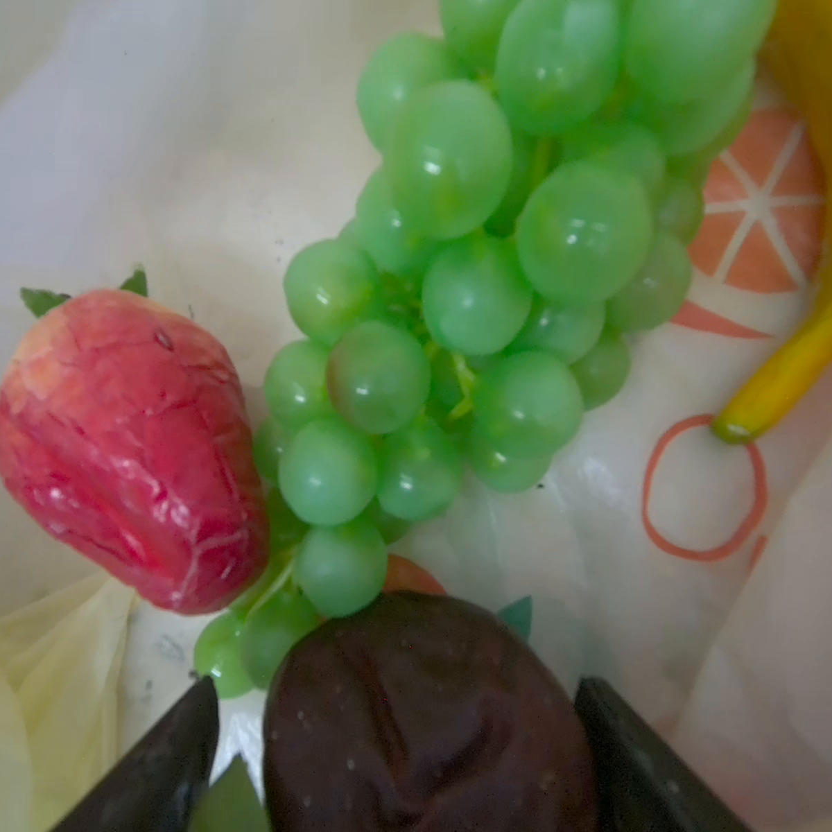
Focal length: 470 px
Question: A card covers exactly one half of the image, left or right. Which half must it be if the red strawberry at (126, 446) is hidden?
(A) right (B) left
Answer: (B)

Question: Which side edge of the image does the dark brown wrinkled fruit at (429, 726) fail to be nearer to than the red strawberry at (126, 446), right or left?
(A) right (B) left
Answer: (B)

